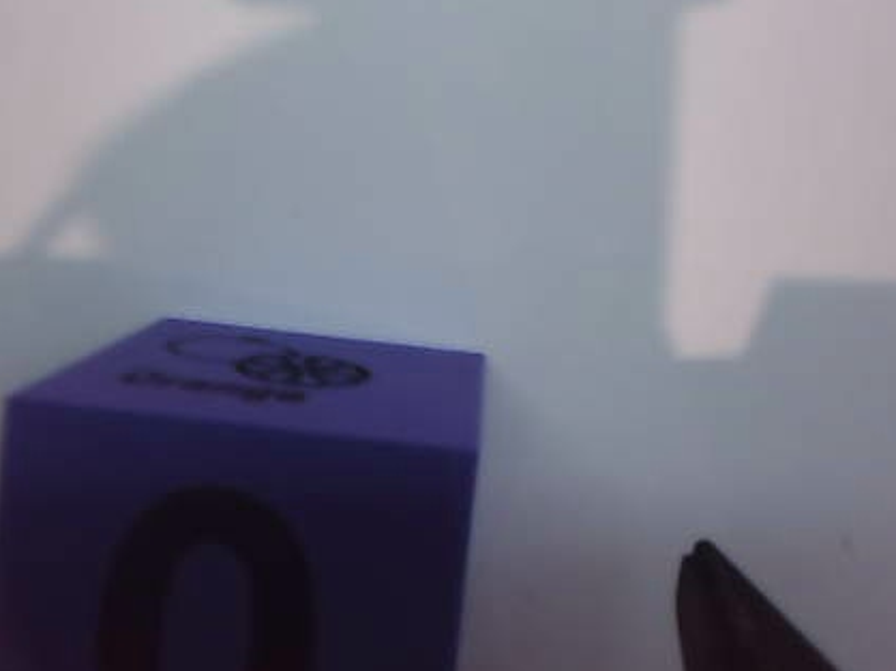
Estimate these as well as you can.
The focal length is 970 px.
What is the fingertip distance to the purple block? I need it in centimeters. Tell me briefly. Answer: Distance from the fingertips to the purple block: 1.2cm.
